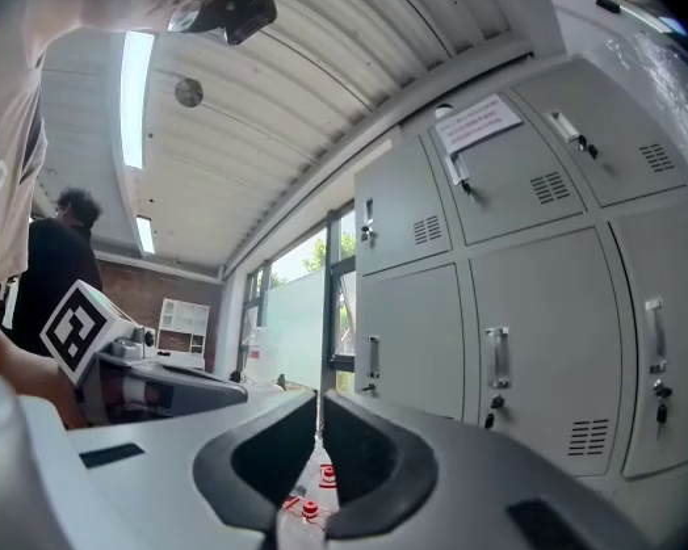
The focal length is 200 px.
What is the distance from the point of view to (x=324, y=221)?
7.273 feet

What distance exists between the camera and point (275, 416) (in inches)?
2.72

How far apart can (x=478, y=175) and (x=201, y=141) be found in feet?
7.14

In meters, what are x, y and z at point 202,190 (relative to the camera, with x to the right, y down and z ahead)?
(-1.684, -1.065, 1.982)

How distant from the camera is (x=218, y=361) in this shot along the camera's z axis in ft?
10.69

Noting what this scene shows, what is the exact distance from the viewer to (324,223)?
2.21m

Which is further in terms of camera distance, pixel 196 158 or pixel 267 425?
pixel 196 158

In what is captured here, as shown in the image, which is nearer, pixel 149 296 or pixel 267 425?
pixel 267 425

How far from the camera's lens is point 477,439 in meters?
0.05

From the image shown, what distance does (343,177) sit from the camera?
168.6 cm

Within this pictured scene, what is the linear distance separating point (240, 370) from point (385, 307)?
12.003 feet

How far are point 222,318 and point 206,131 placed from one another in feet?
11.14

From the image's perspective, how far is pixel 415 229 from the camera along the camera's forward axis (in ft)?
1.66

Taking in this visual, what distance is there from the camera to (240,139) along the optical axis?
149.8cm

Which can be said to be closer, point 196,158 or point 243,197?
point 196,158

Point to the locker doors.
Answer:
(516, 336)

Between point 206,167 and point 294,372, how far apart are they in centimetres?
244.2

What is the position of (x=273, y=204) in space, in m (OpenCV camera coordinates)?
(-0.887, -0.928, 2.391)
